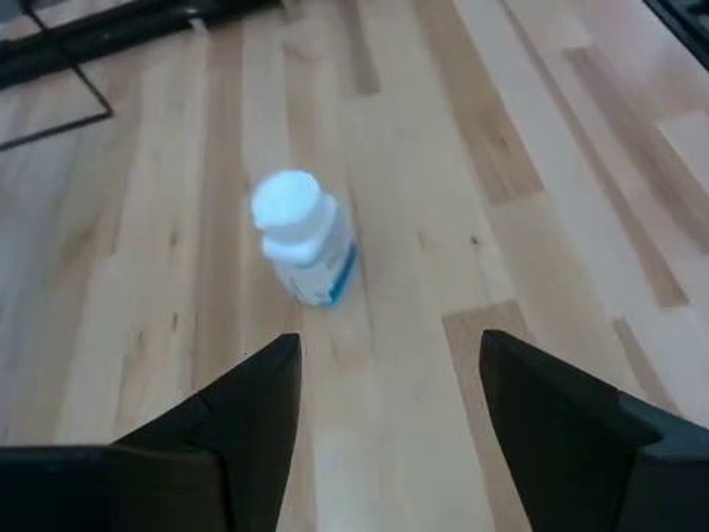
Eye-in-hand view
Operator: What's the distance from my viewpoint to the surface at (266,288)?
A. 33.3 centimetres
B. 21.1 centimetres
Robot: A.
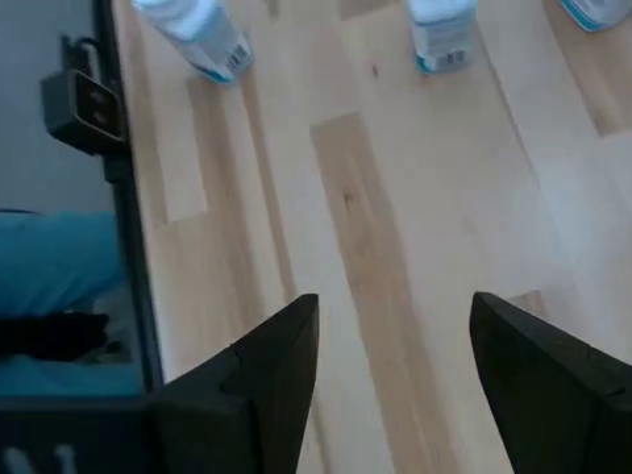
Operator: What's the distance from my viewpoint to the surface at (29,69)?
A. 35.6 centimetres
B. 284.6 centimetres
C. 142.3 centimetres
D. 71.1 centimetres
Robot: C.
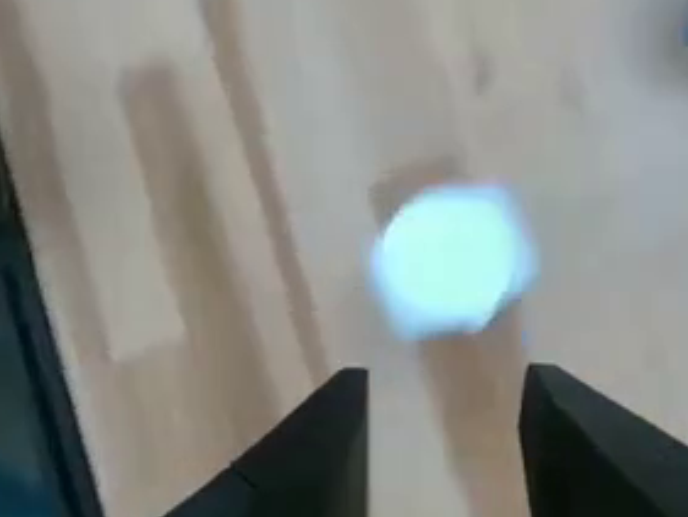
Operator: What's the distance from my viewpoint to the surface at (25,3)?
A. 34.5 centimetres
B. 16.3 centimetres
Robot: A.
